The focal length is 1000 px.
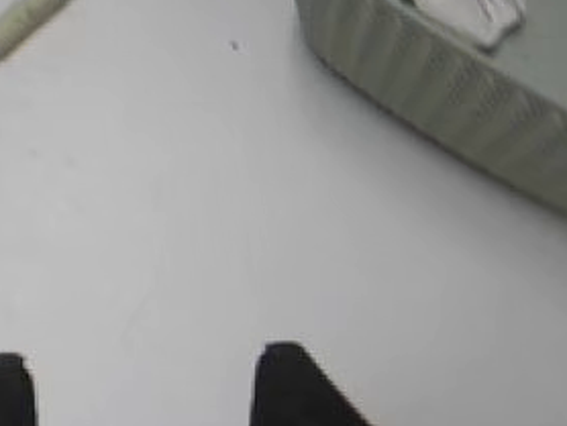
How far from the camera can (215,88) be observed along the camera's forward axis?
1.301 feet

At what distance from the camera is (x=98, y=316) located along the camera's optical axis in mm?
367

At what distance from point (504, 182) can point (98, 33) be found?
17.0 centimetres

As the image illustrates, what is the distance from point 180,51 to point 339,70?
6.4 centimetres

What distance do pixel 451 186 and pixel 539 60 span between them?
0.065 meters

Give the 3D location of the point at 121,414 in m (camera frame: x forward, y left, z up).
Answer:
(0.360, 0.059, -0.074)

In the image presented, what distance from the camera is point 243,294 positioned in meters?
0.378

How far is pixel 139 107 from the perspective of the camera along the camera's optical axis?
39.0 centimetres

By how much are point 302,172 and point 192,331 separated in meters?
0.076

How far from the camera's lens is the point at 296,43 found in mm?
406

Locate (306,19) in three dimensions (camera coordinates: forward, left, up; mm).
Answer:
(375, -8, 72)

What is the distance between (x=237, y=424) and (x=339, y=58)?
141 millimetres

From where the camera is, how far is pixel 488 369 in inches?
15.11

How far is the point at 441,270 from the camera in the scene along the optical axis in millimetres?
391

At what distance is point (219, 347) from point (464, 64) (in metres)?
0.134

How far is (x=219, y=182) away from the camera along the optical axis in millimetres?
387

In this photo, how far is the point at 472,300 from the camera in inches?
15.35

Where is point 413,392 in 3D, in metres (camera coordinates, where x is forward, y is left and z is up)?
(0.378, -0.047, -0.066)

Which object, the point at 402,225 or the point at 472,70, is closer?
the point at 472,70
